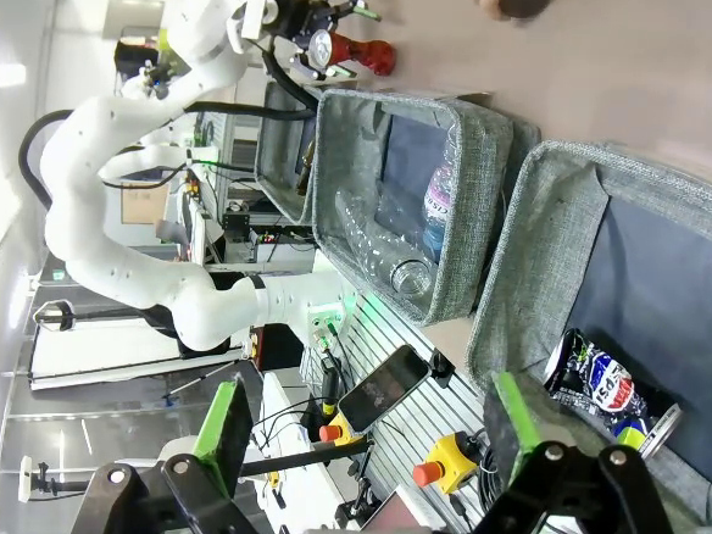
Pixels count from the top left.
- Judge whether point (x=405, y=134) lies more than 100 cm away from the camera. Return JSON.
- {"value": false}
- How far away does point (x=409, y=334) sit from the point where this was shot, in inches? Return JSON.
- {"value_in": 33.0}
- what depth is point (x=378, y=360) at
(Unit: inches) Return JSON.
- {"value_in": 36.6}
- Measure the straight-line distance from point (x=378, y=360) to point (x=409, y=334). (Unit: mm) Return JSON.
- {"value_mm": 126}
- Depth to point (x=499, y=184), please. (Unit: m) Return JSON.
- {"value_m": 0.391}
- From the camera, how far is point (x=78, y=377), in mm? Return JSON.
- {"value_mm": 3041}
